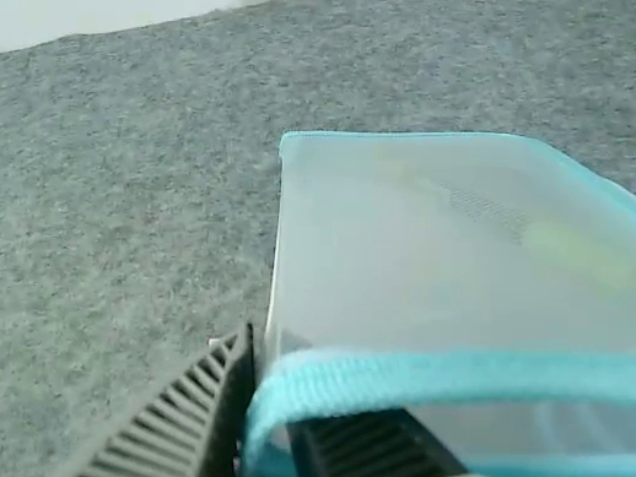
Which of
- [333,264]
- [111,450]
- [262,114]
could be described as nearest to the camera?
[111,450]

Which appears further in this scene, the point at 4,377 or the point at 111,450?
the point at 4,377

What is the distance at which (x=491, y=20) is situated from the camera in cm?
31.8

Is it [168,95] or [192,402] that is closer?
[192,402]

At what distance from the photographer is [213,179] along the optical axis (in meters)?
0.268

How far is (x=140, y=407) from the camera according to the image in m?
0.096

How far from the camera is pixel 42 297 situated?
0.241 metres

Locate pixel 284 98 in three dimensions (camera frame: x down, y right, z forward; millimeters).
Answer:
(-75, -18, 299)

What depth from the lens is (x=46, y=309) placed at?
238mm

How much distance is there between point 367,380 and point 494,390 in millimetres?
24

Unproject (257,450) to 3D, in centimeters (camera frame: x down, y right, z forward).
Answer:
(3.9, -1.1, 10.2)

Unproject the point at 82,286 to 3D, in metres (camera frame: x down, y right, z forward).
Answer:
(0.021, -0.103, 0.242)

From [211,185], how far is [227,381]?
0.172 metres

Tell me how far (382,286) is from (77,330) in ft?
0.421

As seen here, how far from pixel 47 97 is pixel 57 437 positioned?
0.680 ft

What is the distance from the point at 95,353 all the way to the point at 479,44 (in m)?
0.249

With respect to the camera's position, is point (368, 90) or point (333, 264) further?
point (368, 90)

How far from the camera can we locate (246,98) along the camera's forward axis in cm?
30.1

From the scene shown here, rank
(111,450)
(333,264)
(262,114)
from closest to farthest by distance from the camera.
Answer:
(111,450)
(333,264)
(262,114)

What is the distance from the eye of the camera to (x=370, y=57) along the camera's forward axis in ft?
1.028

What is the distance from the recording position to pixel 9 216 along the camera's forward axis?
27.3cm

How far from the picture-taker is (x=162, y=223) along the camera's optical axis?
256 mm

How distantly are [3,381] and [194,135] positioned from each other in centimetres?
14.4
